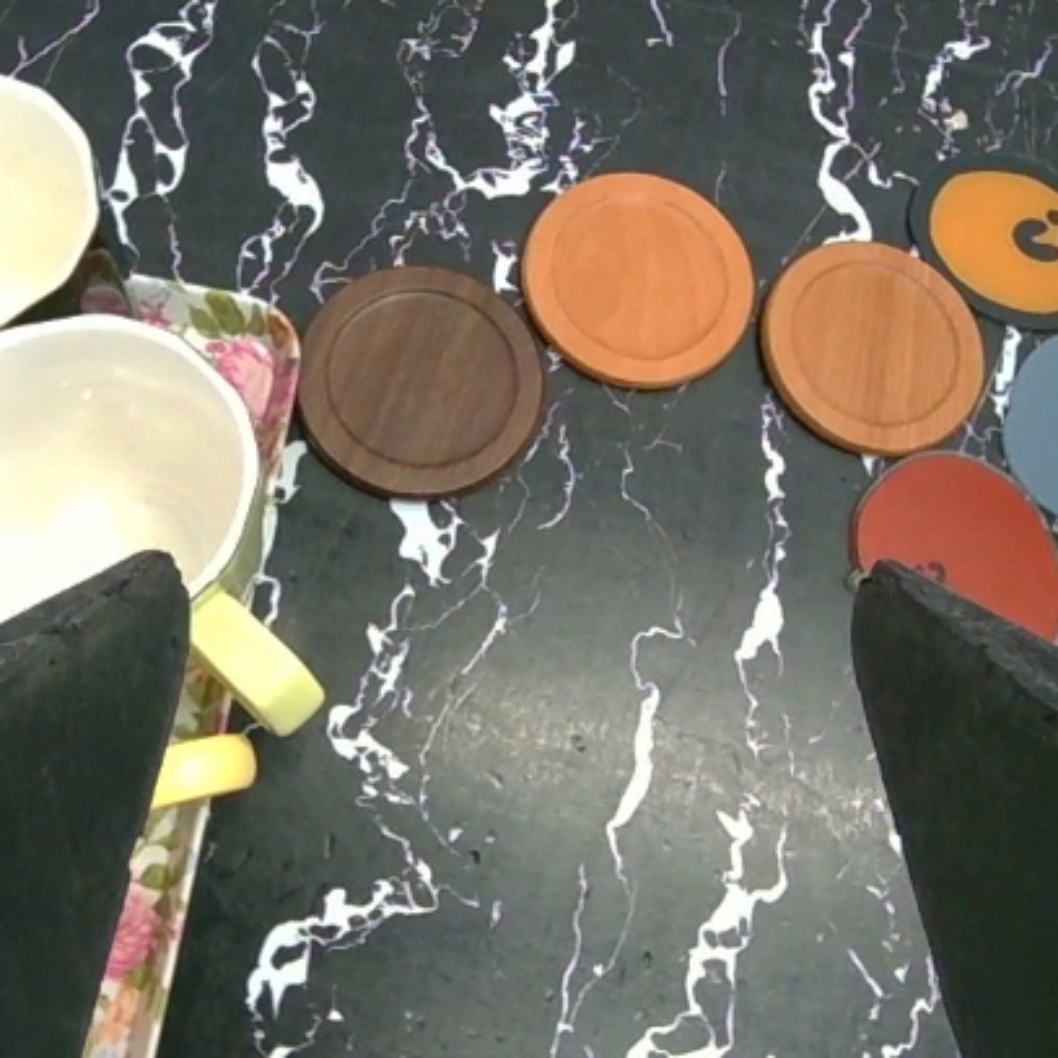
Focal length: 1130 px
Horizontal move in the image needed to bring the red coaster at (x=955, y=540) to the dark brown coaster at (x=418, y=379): left.
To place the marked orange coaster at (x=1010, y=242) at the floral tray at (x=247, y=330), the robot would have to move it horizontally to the left in the image.
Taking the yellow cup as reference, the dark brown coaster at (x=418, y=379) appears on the right side in the photo.
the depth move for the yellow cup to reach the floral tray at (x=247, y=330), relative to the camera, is farther
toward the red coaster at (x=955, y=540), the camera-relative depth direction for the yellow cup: farther
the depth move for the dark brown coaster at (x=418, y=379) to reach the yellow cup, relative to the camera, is closer
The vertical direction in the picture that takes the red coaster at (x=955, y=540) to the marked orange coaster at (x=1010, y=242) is up.
